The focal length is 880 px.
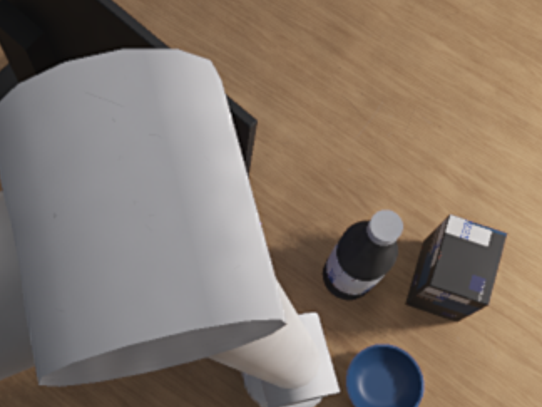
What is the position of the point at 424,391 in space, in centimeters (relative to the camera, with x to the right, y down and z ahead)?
(17.1, 21.2, 102.4)

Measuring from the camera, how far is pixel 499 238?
95.5 centimetres

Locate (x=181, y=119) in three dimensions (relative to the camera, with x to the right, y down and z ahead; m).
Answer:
(-0.025, -0.024, 0.246)

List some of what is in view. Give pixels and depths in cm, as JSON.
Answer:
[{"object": "bowl", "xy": [385, 382], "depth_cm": 101.9}, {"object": "bottle", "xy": [363, 255], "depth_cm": 88.7}]

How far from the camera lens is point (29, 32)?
809 millimetres

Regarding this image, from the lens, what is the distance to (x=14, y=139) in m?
0.249

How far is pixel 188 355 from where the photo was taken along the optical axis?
0.277 m

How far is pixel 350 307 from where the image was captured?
1.044m

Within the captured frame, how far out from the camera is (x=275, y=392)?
88.7 centimetres

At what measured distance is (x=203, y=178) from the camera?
24.3cm

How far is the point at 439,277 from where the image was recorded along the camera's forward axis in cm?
93.8
